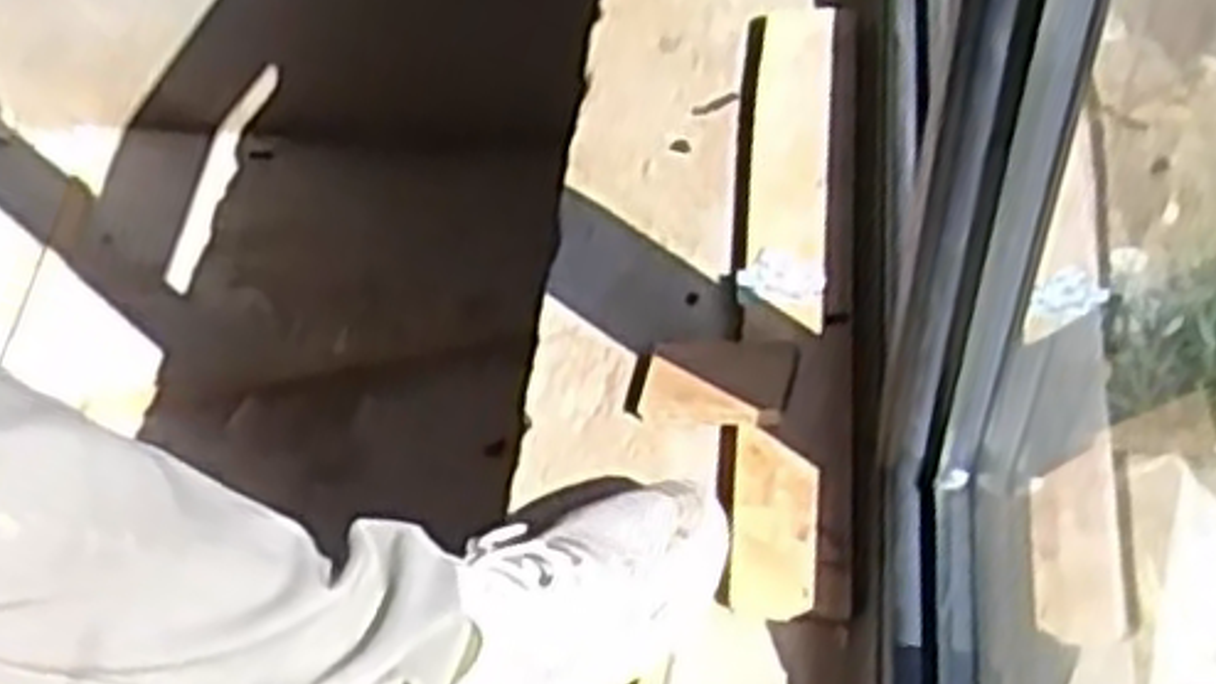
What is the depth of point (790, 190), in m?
1.10
